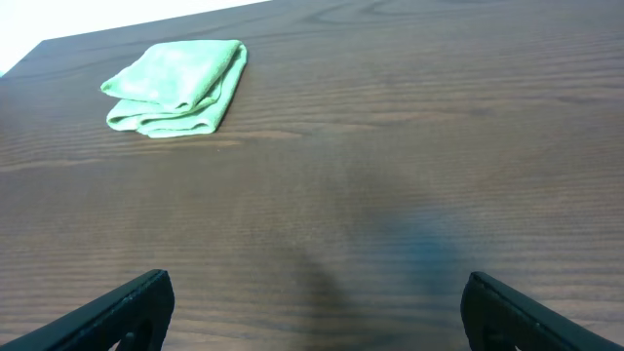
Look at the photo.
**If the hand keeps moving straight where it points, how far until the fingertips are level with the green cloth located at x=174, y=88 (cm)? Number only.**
29.1

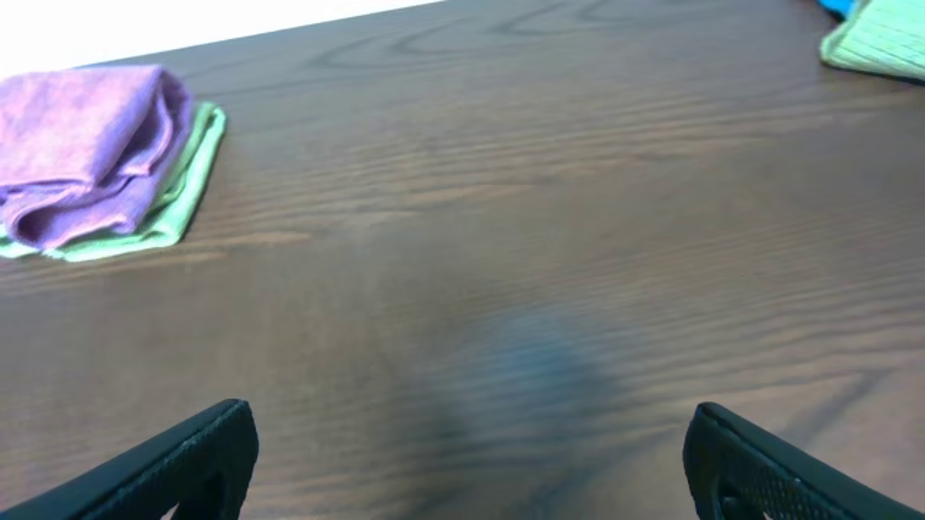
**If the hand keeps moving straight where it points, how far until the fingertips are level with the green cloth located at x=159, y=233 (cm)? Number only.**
23.0

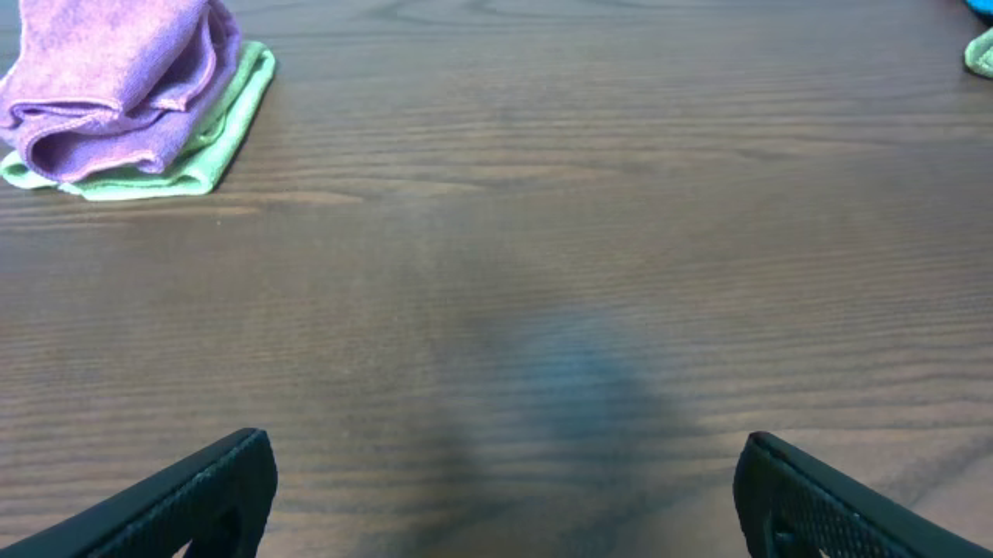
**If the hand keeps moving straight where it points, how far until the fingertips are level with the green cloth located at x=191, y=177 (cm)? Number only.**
23.4

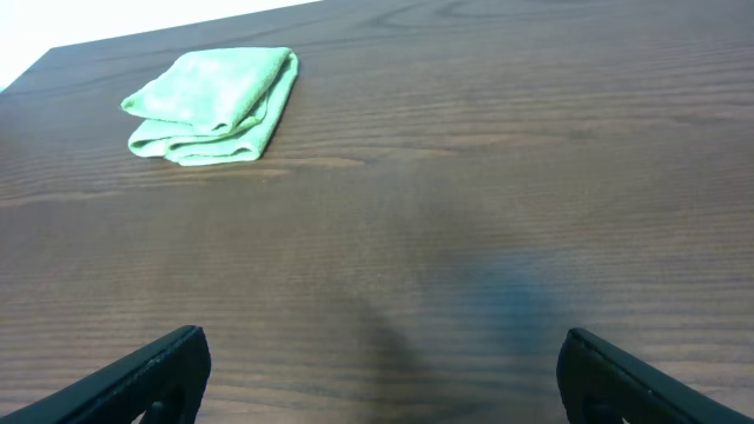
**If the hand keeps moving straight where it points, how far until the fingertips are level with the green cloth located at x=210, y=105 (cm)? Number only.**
29.0

